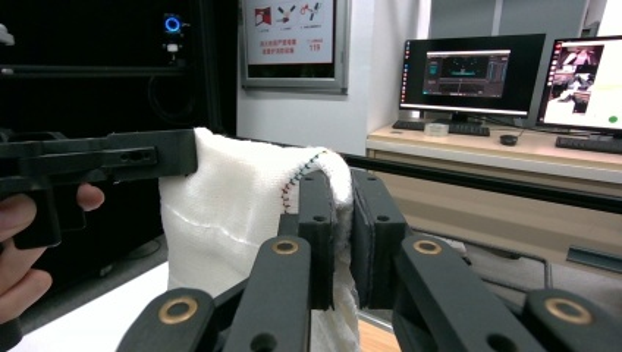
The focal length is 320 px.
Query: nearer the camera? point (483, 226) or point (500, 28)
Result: Point (483, 226)
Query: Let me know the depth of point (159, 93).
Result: 1.46 metres
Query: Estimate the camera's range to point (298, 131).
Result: 1.63 metres
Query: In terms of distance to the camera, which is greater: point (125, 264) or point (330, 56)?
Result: Point (125, 264)
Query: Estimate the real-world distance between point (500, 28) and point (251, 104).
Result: 1.33 metres
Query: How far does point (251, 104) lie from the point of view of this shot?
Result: 1.76 metres
